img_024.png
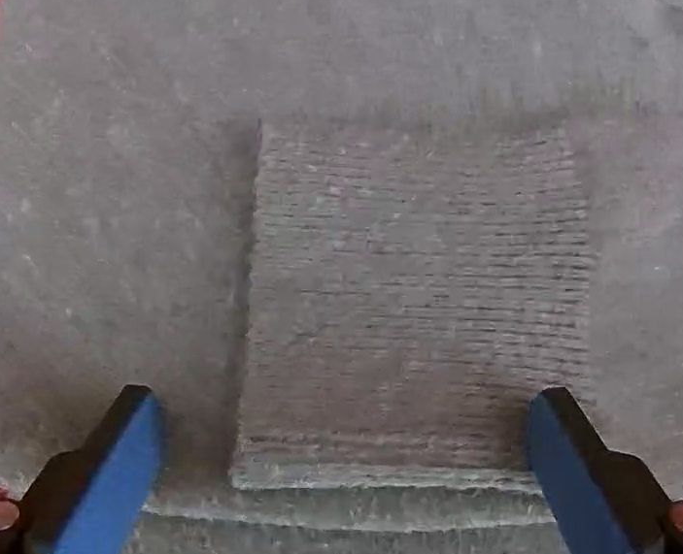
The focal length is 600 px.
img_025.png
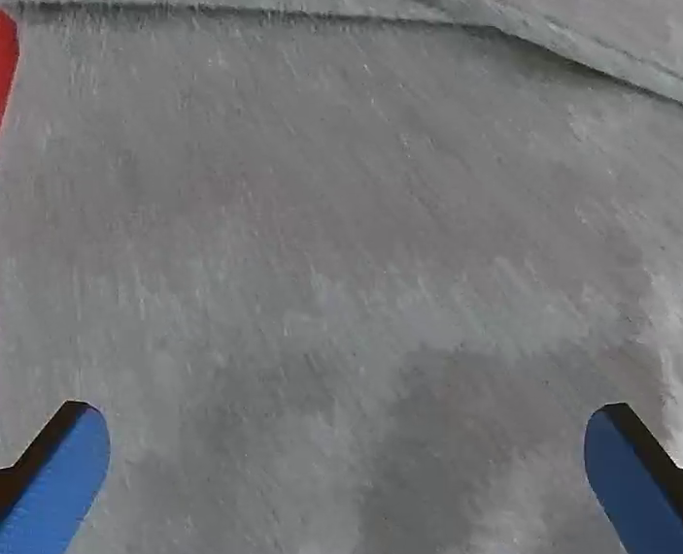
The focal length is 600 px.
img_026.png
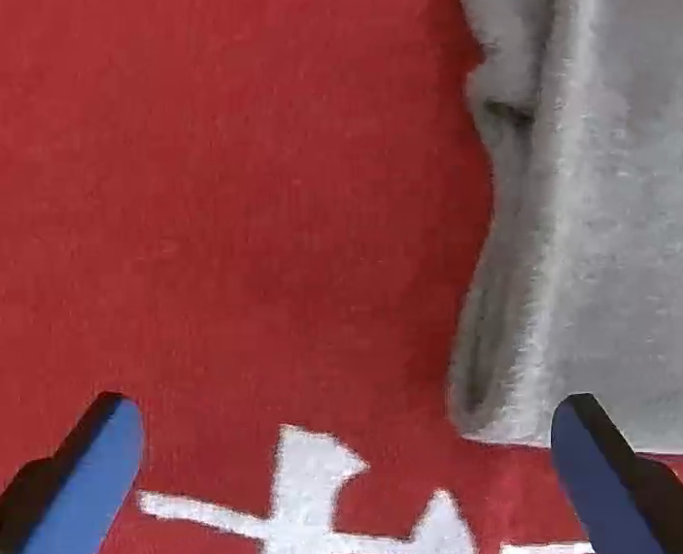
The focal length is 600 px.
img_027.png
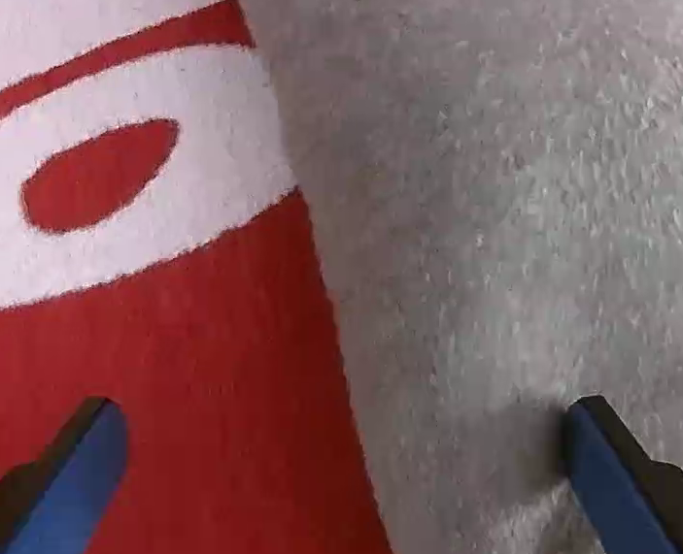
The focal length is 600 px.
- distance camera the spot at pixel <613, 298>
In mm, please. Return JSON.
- {"estimate_mm": 114}
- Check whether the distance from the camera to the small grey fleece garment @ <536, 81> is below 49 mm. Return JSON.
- {"estimate": false}
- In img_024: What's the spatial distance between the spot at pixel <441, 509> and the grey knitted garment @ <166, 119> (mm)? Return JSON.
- {"estimate_mm": 113}
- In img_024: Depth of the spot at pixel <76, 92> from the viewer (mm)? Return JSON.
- {"estimate_mm": 138}
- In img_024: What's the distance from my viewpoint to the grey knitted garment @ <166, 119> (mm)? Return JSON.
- {"estimate_mm": 142}
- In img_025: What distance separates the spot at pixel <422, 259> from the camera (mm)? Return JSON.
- {"estimate_mm": 157}
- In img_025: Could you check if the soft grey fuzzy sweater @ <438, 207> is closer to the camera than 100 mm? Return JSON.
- {"estimate": false}
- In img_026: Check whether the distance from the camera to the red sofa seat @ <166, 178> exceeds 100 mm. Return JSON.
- {"estimate": true}
